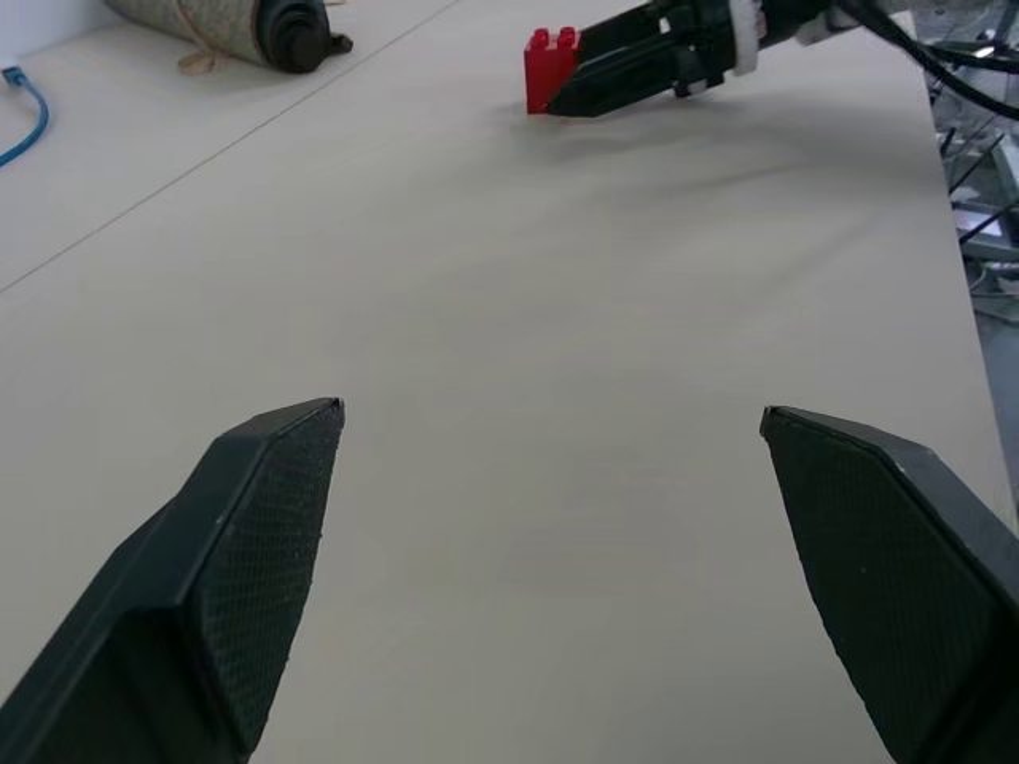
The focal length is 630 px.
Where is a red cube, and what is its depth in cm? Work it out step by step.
Pixel: (551, 69)
Edge pixels: (524, 70), (573, 70)
Apparent span = 573 − 524 = 49 px
True span ≈ 3.0 cm
Distance from the camera = focal length × true span ÷ apparent span = 630 × 3.0 ÷ 49 = 38.6 cm
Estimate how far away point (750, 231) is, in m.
0.271
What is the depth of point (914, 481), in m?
0.069
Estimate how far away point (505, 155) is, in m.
0.350
